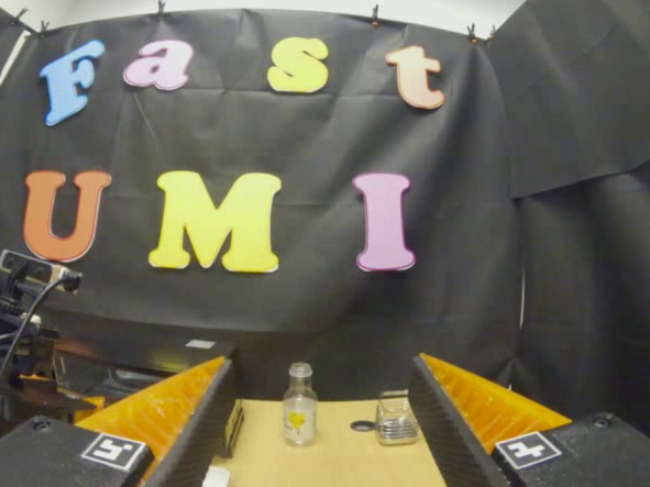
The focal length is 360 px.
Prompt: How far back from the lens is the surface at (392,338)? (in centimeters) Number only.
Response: 91.6

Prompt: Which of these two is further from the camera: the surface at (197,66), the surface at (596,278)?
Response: surface at (197,66)

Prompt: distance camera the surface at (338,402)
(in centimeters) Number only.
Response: 80.1

